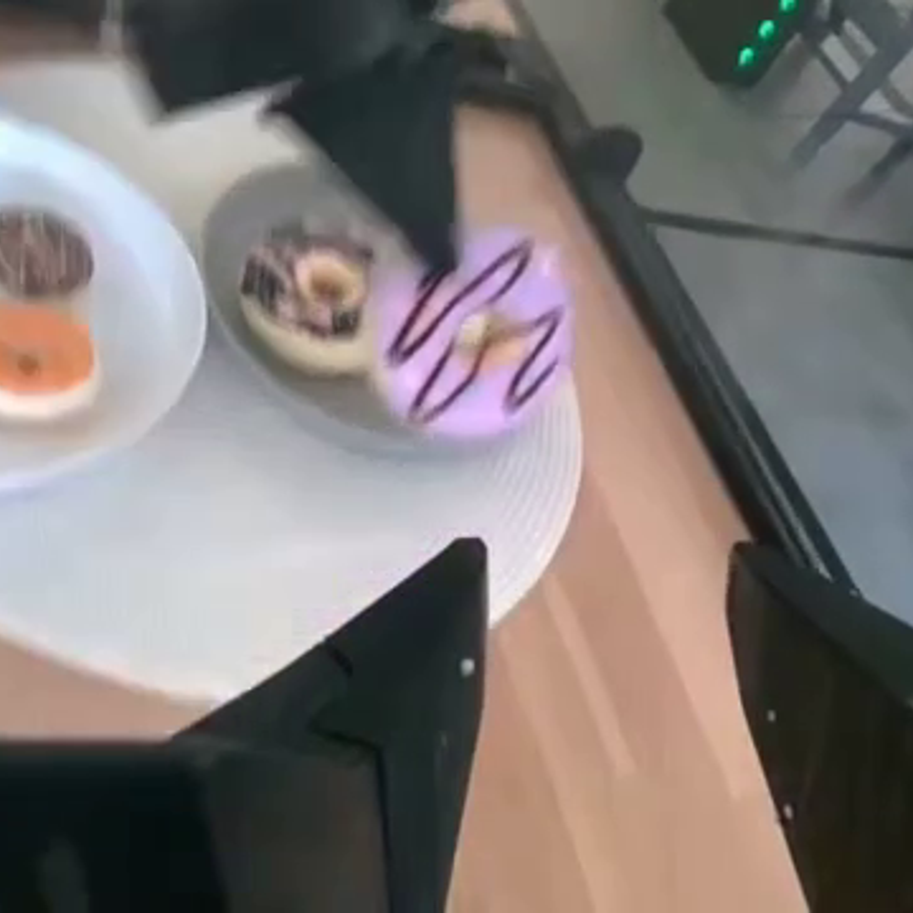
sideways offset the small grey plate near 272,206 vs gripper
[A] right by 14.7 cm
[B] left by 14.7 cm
B

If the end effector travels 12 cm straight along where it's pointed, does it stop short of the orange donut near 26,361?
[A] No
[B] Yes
B

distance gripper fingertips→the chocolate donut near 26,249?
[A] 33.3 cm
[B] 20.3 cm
A

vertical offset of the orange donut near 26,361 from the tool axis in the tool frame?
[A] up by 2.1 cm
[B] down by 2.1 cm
B

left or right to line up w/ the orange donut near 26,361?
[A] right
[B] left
B

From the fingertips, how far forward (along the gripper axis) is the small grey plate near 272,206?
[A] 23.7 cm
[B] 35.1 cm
B

